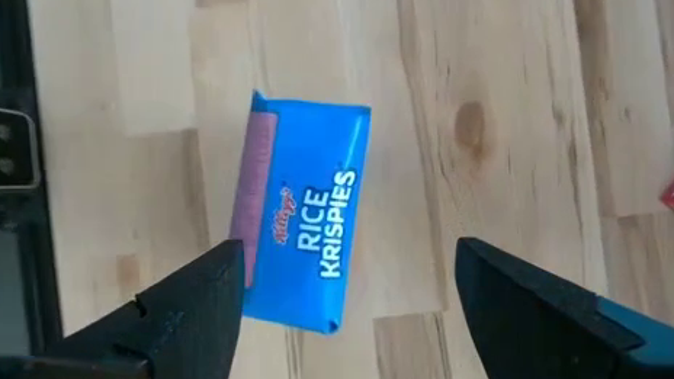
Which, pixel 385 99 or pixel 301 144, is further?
pixel 385 99

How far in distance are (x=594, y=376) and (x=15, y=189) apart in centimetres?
27.4

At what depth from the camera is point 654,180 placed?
271 millimetres

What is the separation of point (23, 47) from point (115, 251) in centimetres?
13.5

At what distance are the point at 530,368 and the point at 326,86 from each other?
0.704ft

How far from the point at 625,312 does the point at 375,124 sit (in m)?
0.21

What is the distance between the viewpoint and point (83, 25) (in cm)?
26.9

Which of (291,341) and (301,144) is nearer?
(301,144)

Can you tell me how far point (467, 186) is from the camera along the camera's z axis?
0.890ft

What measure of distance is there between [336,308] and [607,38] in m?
0.23

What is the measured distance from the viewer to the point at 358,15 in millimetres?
269

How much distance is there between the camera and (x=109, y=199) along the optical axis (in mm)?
272

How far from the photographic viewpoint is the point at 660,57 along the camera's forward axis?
0.27m

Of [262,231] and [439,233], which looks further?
[439,233]

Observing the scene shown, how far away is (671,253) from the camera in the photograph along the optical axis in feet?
0.89

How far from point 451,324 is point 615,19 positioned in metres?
0.20

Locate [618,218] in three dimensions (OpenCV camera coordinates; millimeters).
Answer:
(157, 16, 272)

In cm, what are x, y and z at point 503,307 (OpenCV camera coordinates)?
(2.9, 2.1, 8.6)

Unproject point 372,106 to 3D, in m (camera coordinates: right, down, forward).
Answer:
(0.020, -0.048, 0.270)

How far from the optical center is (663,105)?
0.27 metres

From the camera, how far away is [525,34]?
269 millimetres
